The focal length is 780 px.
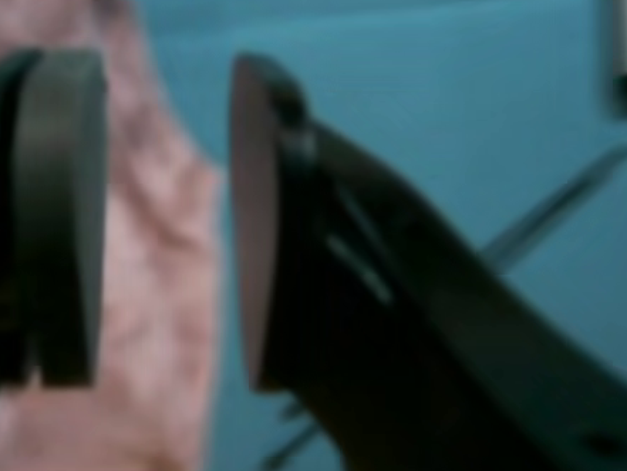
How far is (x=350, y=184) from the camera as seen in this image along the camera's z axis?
8.9cm

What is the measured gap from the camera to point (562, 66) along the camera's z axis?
0.297m

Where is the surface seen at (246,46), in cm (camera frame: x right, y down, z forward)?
(-2.4, -6.7, 27.1)

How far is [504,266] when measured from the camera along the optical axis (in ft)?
0.946

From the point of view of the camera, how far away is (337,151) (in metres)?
0.094

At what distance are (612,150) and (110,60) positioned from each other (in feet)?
0.588

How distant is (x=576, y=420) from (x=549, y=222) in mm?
239

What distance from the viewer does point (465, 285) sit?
0.250ft

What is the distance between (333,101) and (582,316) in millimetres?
112

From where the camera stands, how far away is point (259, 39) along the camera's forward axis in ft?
0.892

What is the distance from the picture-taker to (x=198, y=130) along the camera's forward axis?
264 mm

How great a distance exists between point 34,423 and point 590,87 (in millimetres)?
222

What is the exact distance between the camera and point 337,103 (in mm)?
278

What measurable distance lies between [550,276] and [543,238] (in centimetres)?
1.3

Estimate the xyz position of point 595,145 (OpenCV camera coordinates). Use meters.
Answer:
(0.096, -0.033, 0.298)

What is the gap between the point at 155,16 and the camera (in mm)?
263

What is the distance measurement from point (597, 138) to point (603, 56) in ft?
0.100

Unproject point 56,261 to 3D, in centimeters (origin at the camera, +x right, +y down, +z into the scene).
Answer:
(-2.9, 0.3, 8.5)
